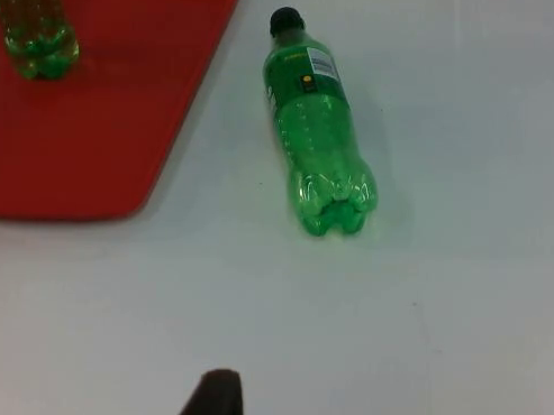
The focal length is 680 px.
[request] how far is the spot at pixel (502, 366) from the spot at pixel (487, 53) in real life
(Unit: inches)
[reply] Approx. 12.6 inches.
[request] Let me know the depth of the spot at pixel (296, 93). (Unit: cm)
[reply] Approx. 51.5 centimetres.
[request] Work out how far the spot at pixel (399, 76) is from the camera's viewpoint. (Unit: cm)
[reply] Approx. 61.3 centimetres.
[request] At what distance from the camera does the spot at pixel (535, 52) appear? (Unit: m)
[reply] Approx. 0.631 metres.
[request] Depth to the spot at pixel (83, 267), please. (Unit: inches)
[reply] Approx. 19.0 inches.
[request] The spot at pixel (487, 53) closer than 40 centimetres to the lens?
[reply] No.
